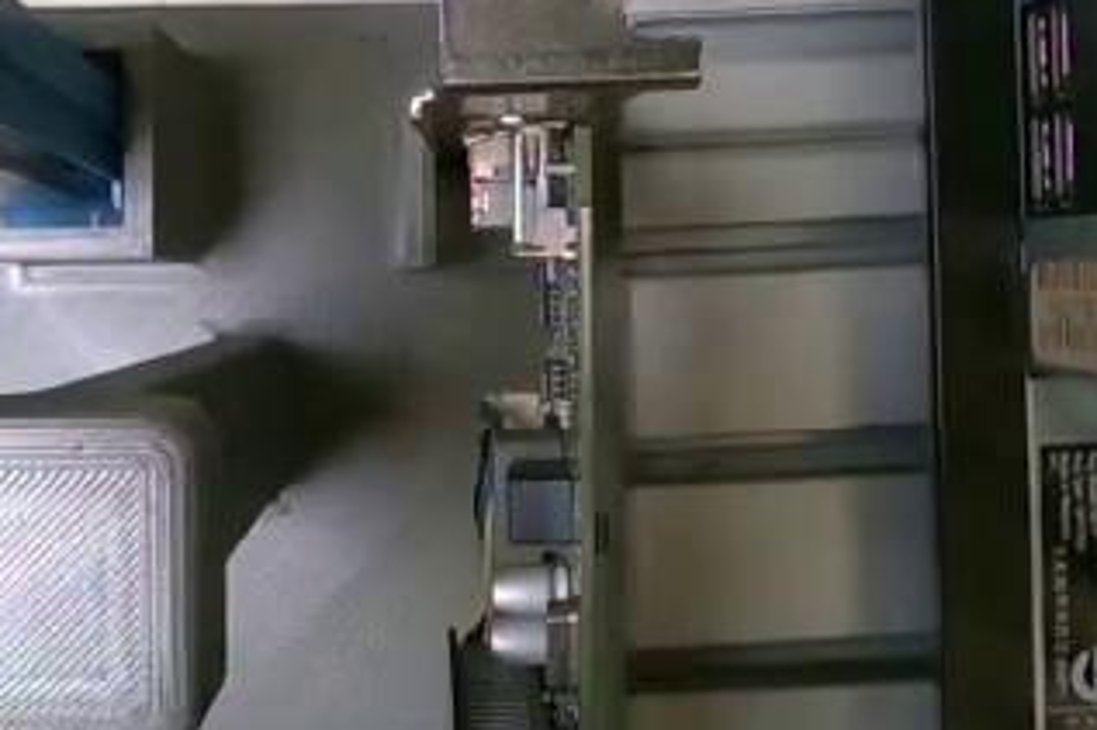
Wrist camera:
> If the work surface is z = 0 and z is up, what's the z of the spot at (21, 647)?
about 14.1cm
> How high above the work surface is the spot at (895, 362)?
about 0.0cm
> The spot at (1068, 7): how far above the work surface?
about 3.6cm
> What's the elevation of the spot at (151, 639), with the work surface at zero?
about 14.2cm
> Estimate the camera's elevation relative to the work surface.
about 25.2cm
